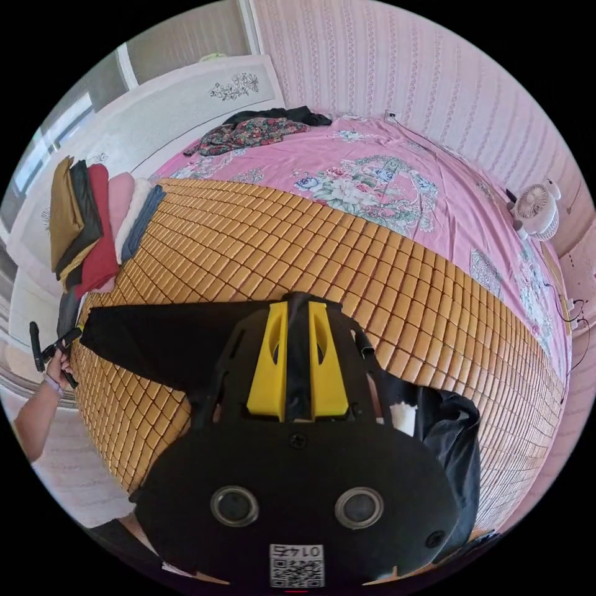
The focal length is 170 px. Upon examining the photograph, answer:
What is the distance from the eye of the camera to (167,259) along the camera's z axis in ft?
1.17

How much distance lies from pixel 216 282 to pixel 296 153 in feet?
1.82

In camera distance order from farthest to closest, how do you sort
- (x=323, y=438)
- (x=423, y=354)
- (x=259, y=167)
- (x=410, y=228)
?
(x=259, y=167) > (x=410, y=228) > (x=423, y=354) > (x=323, y=438)

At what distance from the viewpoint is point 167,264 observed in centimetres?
35.2

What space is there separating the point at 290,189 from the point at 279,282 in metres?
0.29

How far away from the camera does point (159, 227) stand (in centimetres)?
41.0

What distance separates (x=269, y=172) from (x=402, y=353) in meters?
0.60

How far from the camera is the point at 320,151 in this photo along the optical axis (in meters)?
0.50

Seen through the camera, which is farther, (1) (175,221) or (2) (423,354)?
(1) (175,221)

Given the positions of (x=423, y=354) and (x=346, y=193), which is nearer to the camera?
(x=423, y=354)

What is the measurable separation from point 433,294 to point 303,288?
0.26 meters

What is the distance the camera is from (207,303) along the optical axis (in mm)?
298

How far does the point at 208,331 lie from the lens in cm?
27.2

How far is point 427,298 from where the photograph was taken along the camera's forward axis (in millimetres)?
285

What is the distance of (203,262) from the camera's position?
0.34 m

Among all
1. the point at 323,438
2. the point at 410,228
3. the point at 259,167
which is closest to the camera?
the point at 323,438

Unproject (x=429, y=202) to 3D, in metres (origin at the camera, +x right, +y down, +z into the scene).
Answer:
(0.392, -0.302, 0.384)

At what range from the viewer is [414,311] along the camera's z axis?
27.8 centimetres

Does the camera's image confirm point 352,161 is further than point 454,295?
Yes

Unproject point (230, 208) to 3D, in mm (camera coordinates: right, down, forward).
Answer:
(-182, -248, 399)

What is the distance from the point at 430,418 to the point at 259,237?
1.567 feet

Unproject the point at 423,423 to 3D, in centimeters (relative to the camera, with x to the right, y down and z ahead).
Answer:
(20.4, 19.7, 20.2)

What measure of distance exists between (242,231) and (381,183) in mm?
429
